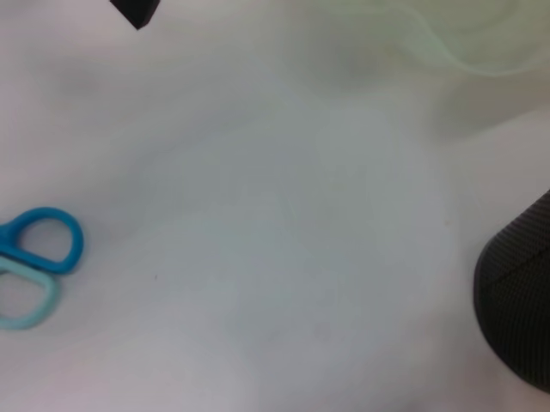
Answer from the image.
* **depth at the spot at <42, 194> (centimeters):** 24.1
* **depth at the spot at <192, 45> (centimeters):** 27.7
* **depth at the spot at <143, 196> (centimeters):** 24.2
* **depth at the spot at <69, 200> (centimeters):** 24.0
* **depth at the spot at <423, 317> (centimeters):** 22.2
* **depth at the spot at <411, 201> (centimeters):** 24.4
